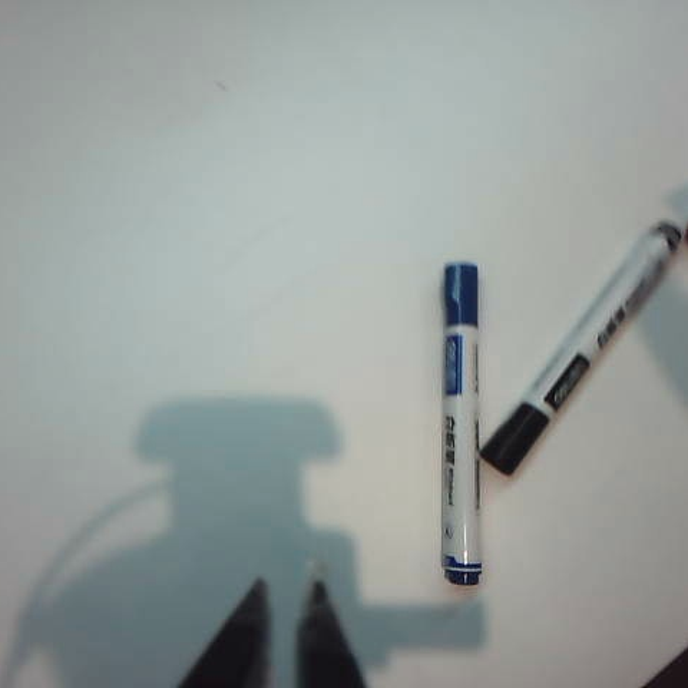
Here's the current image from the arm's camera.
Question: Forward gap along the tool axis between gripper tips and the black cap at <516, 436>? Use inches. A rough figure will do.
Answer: ~7 in

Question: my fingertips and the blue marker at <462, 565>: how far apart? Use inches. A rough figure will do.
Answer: ~8 in

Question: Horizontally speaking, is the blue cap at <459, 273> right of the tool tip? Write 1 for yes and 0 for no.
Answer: 1

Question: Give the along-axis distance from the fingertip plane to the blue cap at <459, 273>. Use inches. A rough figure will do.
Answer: ~9 in

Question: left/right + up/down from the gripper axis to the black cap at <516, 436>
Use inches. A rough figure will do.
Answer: right: 3 in, down: 4 in

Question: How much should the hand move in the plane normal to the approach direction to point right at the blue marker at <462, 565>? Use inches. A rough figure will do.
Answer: right: 2 in, down: 5 in

